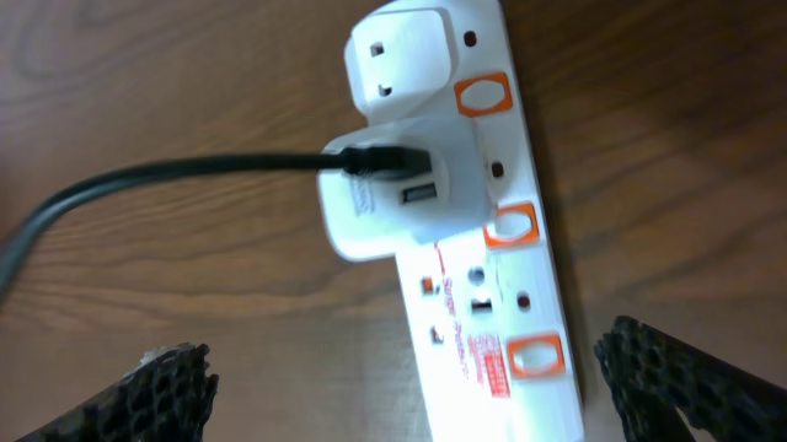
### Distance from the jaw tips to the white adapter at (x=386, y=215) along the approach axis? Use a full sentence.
The fingertips would draw level with the white adapter at (x=386, y=215) after a forward move of 6.3 cm.

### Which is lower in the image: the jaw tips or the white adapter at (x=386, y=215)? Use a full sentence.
The jaw tips are lower in the image.

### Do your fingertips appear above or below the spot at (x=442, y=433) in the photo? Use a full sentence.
In the photo, the fingertips are above the spot at (x=442, y=433).

